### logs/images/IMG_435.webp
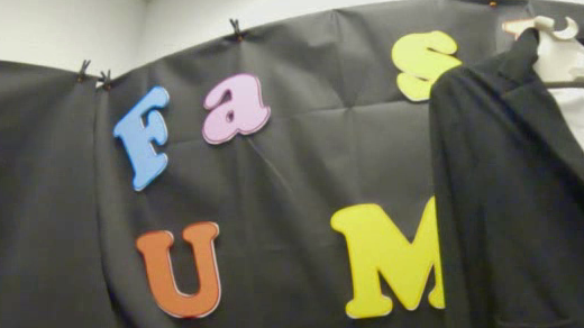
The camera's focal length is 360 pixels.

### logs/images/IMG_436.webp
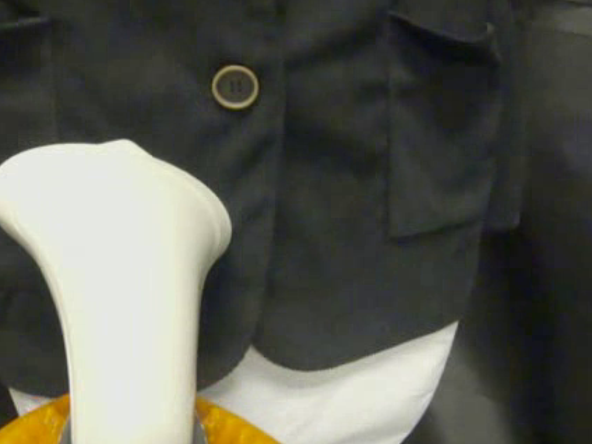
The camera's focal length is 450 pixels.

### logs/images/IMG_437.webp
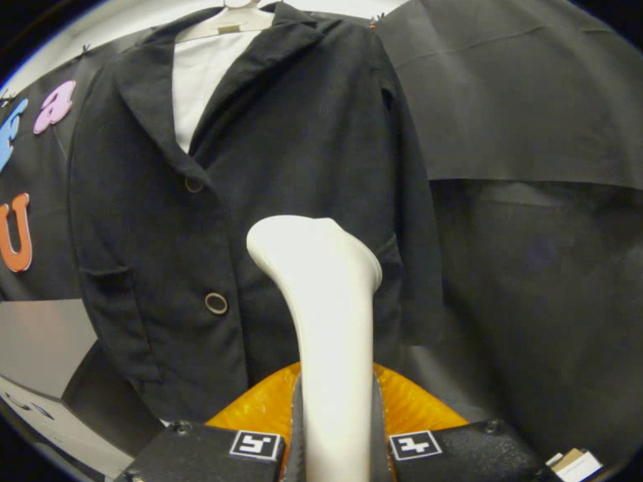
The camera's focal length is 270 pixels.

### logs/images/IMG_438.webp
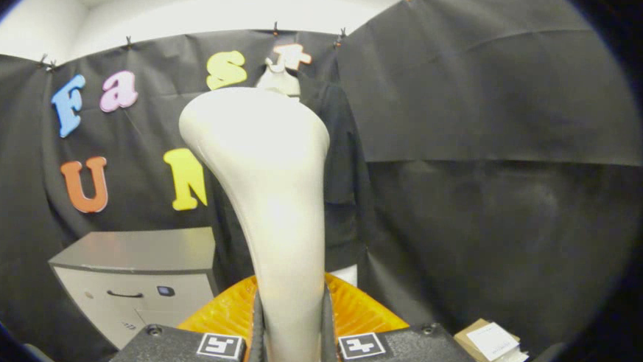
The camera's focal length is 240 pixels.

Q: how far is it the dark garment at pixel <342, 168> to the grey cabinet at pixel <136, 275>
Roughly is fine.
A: 59 centimeters
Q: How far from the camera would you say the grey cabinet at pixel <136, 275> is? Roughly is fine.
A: 37 centimeters
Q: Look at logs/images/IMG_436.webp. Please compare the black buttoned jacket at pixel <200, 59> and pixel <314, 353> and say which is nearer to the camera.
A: the black buttoned jacket at pixel <200, 59>
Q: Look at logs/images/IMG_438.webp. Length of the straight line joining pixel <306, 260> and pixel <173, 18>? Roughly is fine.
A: 150 centimeters
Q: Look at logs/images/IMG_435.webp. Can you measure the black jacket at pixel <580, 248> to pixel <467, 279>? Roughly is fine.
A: 16 centimeters
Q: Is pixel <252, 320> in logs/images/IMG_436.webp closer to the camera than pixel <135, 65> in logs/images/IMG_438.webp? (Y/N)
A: Y
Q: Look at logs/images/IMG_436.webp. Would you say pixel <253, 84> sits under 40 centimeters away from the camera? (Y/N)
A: Y
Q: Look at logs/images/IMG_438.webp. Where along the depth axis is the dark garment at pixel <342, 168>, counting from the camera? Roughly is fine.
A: 61 centimeters
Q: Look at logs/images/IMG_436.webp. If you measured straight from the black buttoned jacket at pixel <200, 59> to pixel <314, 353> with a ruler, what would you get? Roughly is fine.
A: 21 centimeters
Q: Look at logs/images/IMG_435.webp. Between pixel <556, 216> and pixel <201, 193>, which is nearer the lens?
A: pixel <556, 216>
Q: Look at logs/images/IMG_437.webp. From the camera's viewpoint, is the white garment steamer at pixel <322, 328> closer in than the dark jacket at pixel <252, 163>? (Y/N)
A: Y
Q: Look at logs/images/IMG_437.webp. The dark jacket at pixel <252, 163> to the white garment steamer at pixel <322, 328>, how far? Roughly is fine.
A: 17 centimeters
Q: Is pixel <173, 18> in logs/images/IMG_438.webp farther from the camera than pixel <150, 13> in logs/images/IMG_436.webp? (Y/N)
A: Y
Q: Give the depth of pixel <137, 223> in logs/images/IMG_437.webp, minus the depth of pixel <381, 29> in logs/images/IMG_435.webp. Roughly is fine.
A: -80 centimeters
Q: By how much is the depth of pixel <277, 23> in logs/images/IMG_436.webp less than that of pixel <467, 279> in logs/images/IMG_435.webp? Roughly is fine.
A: 19 centimeters
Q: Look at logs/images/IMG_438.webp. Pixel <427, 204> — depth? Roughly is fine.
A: 78 centimeters
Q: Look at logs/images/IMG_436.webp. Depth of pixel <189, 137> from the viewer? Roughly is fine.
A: 21 centimeters
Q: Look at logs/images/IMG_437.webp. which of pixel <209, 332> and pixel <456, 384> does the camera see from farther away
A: pixel <456, 384>
